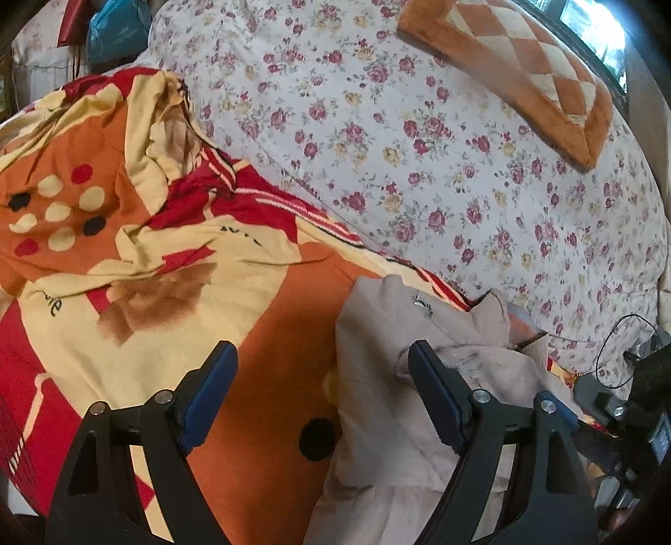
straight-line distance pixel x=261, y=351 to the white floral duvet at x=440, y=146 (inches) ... 13.1
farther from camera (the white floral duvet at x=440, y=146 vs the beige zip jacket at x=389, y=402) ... white floral duvet
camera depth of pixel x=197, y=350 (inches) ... 6.8
